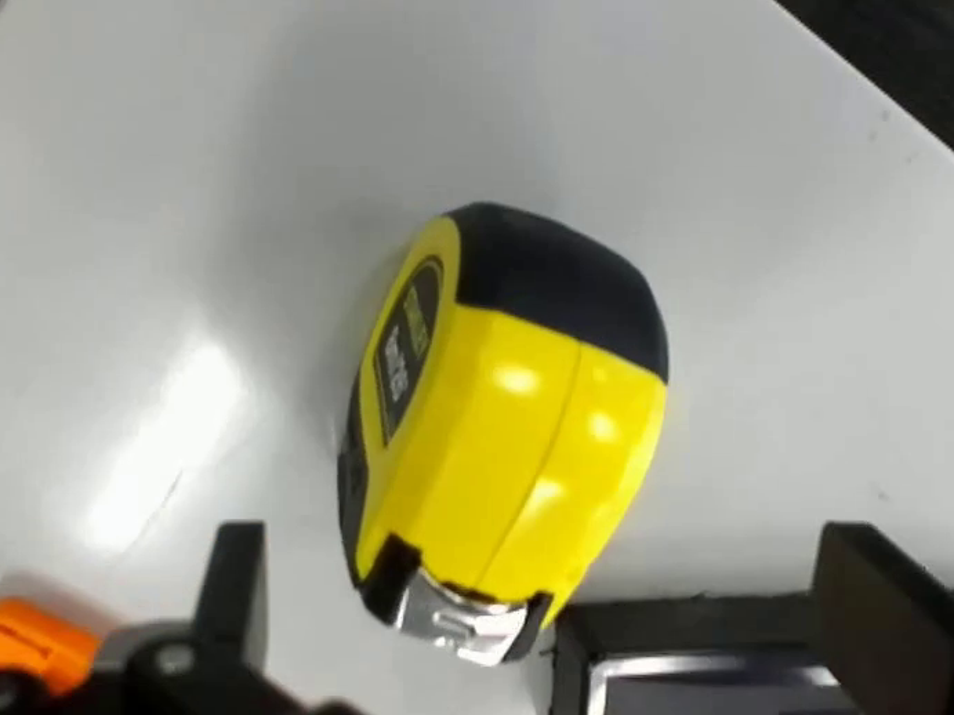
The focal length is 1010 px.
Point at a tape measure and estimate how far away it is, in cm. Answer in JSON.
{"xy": [511, 377], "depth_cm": 17.4}
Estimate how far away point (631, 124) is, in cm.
23.8
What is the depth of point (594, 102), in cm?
23.6
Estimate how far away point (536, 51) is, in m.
0.23
